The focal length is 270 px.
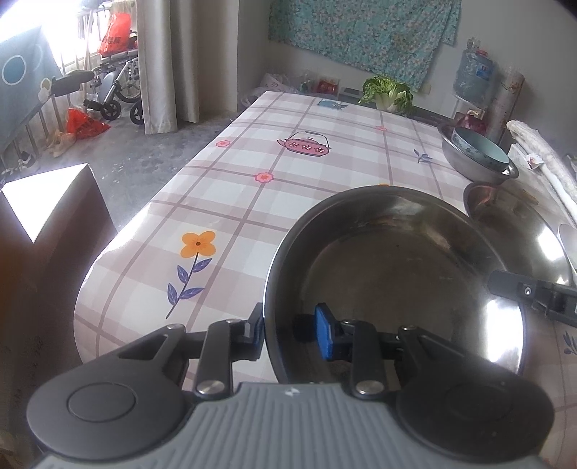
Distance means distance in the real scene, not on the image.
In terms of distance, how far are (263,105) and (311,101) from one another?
0.109 metres

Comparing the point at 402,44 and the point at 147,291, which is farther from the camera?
the point at 402,44

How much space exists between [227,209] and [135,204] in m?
0.914

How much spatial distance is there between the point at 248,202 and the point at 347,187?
0.383 ft

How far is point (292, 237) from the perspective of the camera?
0.530 feet

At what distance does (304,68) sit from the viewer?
178.5 cm

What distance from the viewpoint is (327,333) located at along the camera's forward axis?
0.104 m

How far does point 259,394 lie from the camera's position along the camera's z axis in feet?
0.191

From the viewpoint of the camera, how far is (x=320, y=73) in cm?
179.5

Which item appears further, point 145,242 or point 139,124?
point 139,124

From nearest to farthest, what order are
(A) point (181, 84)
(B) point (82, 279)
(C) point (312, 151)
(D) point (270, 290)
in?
(D) point (270, 290)
(C) point (312, 151)
(B) point (82, 279)
(A) point (181, 84)

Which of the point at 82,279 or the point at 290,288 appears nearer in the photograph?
the point at 290,288

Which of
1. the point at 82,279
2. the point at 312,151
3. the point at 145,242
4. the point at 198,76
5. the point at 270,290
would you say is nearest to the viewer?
the point at 270,290

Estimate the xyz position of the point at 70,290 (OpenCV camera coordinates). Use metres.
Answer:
(-0.444, 0.090, 0.402)

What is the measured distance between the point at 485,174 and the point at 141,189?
3.893ft

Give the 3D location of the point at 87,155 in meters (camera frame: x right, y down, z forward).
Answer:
(-1.236, -0.551, 1.221)

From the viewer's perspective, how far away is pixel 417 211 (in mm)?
192

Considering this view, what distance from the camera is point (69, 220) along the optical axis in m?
0.406

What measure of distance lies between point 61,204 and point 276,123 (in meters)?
0.442

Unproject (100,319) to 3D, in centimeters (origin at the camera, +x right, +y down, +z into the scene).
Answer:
(-15.0, 5.8, 16.7)

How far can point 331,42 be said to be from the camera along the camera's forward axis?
5.148 ft

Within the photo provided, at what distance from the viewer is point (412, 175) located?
34.2 centimetres

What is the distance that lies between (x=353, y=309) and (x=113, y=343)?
0.579 feet
